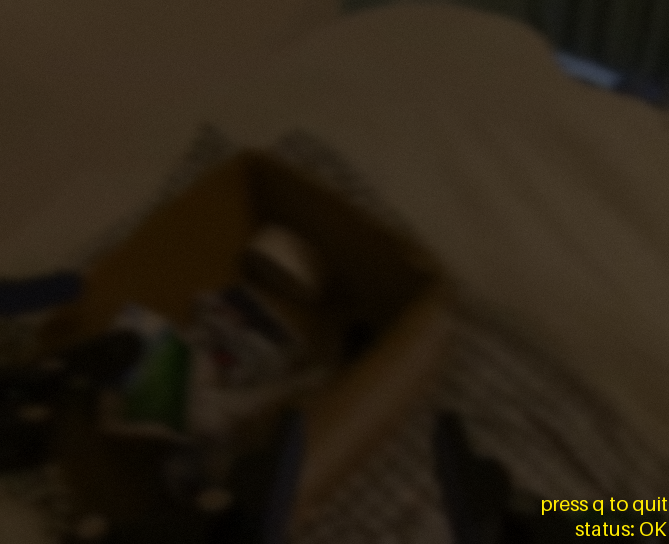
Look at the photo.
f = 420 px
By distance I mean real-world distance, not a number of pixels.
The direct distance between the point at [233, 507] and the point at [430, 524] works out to 241 millimetres.
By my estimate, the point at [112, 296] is 302 millimetres from the camera.
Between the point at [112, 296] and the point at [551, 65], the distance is 605 millimetres.
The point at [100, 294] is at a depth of 291 millimetres.
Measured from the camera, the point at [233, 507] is 73 millimetres away.
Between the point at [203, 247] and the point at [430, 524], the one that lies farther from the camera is the point at [203, 247].
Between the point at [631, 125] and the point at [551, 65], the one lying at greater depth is the point at [551, 65].
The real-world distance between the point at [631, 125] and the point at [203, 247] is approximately 528 millimetres.
